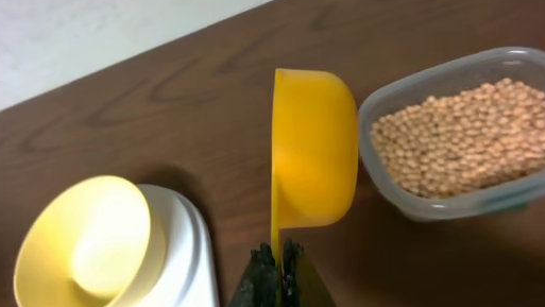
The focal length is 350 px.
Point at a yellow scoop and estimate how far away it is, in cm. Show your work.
Location: (313, 103)
Edge pixels: (313, 226), (315, 72)
Size in the image = √((315 - 313)² + (226 - 72)²) = 154 px
Actual size ≈ 4.9 cm
Depth = focal length × actual size / size in the image = 350 × 4.9 / 154 = 11.1 cm
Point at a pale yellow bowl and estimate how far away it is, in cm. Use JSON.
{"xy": [89, 262], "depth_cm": 29.9}
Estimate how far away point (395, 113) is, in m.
0.28
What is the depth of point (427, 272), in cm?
26.6
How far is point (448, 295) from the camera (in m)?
0.25
